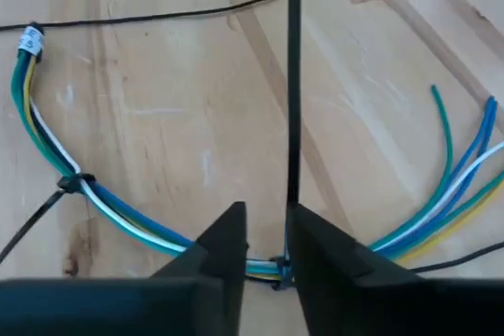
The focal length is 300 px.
The off-center distance of the thin black ziptie at (293, 103) from the gripper centerline is 2.2 cm right.
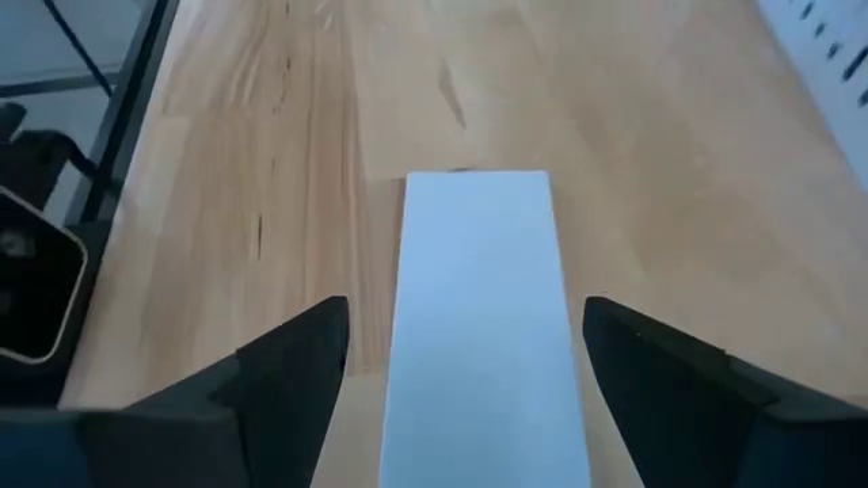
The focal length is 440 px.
The off-center distance of the flat white strip at (475, 312) from the gripper centerline is 0.2 cm right.
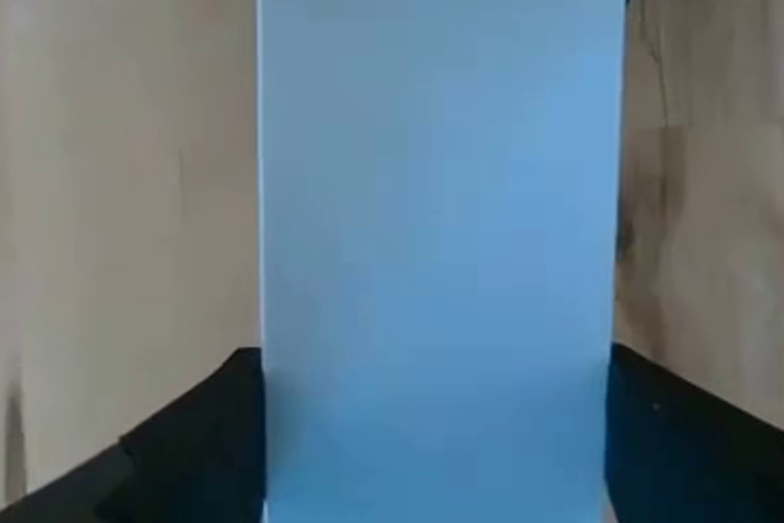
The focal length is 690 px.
The off-center distance of the flat white cover strip at (438, 271) from the gripper centerline is 0.2 cm left.
